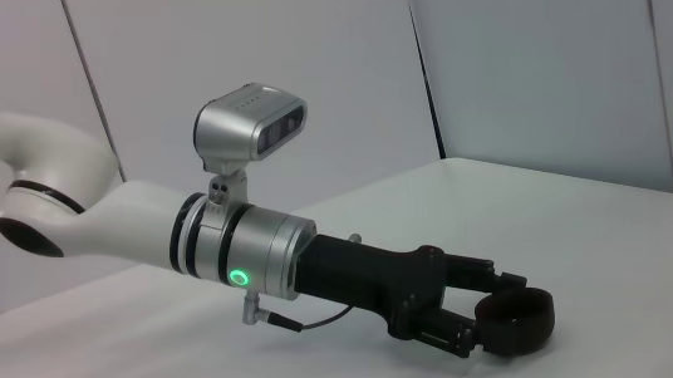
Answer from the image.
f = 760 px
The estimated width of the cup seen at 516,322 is 5 cm.
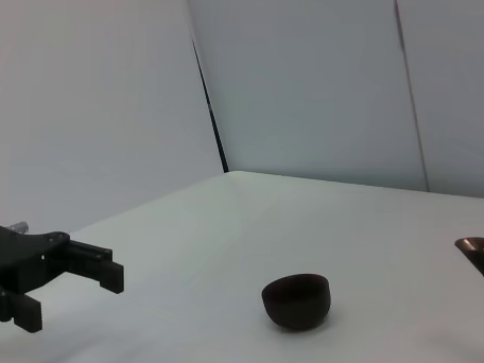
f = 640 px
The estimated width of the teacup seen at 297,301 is 5 cm.
